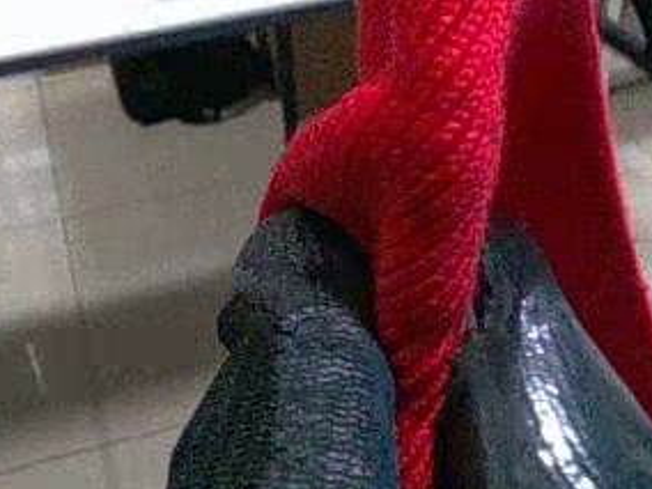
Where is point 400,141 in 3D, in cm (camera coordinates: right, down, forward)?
(0.5, -0.7, 6.7)

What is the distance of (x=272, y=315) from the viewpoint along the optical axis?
0.069 m

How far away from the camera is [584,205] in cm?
9.5

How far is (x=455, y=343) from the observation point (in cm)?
6.8

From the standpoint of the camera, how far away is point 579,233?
9.7 centimetres

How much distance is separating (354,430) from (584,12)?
0.147 ft

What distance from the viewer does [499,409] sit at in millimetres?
63

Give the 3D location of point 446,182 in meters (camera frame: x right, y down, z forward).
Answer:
(0.009, -0.004, 0.066)

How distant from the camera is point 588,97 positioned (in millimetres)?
87

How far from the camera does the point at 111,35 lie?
70.0cm

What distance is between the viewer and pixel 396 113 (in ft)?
0.220

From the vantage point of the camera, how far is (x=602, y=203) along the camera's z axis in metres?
0.095

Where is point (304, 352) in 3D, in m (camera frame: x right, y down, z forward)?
(-0.002, 0.008, 0.065)
